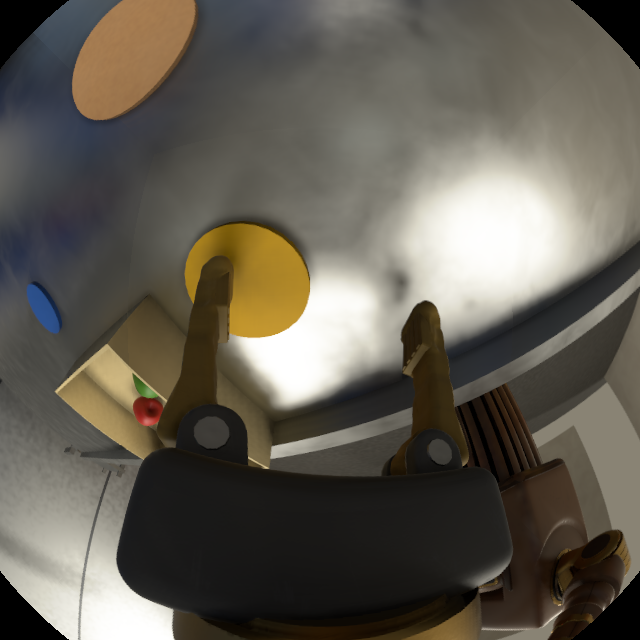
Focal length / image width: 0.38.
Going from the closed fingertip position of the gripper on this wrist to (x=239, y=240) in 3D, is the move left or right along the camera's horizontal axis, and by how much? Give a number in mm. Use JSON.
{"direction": "left", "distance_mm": 46}

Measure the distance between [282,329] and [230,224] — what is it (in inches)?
2.96

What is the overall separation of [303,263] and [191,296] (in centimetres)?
7.8

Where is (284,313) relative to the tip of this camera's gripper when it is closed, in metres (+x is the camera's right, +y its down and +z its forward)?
(-0.025, 0.008, 0.018)

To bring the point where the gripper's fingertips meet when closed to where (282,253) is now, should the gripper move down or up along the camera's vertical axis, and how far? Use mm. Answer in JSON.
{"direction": "up", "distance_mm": 24}

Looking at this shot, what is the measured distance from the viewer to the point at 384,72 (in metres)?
0.07

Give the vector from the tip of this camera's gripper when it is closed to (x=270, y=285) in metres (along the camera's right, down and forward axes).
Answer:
(-0.032, -0.008, 0.006)

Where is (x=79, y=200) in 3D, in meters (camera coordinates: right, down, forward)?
(-0.173, -0.086, 0.099)

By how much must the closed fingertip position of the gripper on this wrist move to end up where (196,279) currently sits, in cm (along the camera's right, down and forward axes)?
(-7.9, -1.3, 0.2)

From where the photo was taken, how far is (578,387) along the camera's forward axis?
1922mm

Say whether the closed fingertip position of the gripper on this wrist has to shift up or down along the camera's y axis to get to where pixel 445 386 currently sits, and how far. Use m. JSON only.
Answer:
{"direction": "down", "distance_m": 0.039}

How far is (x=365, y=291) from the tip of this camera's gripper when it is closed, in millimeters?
30

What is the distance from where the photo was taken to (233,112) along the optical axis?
0.09m

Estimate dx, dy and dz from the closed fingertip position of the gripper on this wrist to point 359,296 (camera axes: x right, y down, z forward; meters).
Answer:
(0.022, -0.002, 0.017)

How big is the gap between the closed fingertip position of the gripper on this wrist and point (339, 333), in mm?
43

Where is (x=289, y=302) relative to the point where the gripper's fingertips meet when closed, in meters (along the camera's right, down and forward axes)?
(-0.021, 0.002, 0.013)

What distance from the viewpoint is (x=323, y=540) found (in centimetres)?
2.9

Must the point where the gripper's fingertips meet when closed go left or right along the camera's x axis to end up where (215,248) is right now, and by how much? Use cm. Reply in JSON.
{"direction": "left", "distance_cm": 6.1}

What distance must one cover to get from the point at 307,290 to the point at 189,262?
74 mm

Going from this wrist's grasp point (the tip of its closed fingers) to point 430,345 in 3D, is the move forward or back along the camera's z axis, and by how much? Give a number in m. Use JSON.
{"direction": "back", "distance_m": 0.030}
